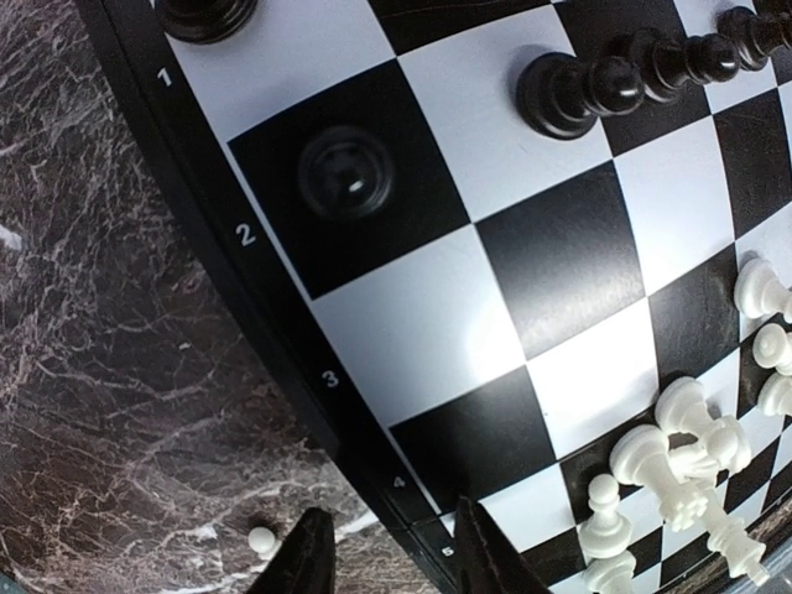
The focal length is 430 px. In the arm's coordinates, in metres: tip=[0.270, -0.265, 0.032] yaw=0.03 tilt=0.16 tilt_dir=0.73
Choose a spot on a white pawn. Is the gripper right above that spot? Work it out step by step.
White pawn: pixel (606, 532)
Where the gripper would land: (394, 515)
Gap right in the picture ≈ 0.057 m
Gap up in the picture ≈ -0.011 m
Picture right, in the arm's axes = (cos(yaw), sin(yaw)) = (cos(0.03), sin(0.03)) = (1.000, 0.030)
Picture up, in the arm's axes = (-sin(yaw), cos(yaw)) = (-0.030, 1.000)
Move = gap right · picture right + gap up · picture up = 0.057 · (1.000, 0.030) + (-0.011) · (-0.030, 1.000) = (0.057, -0.009) m
Target = tip + move = (0.270, -0.265) + (0.057, -0.009) = (0.327, -0.274) m
Length of the move = √(0.057² + (-0.009)²) = 0.058 m
Lined up (within 0.02 m)? 0.058 ≥ 0.02, so no
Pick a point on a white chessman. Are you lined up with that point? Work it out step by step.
White chessman: pixel (755, 302)
Where the gripper would land: (394, 515)
Gap right in the picture ≈ 0.092 m
Gap up in the picture ≈ 0.052 m
Picture right, in the arm's axes = (cos(yaw), sin(yaw)) = (cos(0.03), sin(0.03)) = (1.000, 0.030)
Picture up, in the arm's axes = (-sin(yaw), cos(yaw)) = (-0.030, 1.000)
Move = gap right · picture right + gap up · picture up = 0.092 · (1.000, 0.030) + 0.052 · (-0.030, 1.000) = (0.090, 0.055) m
Target = tip + move = (0.270, -0.265) + (0.090, 0.055) = (0.360, -0.210) m
Length of the move = √(0.090² + 0.055²) = 0.105 m
Lined up (within 0.02 m)? 0.105 ≥ 0.02, so no
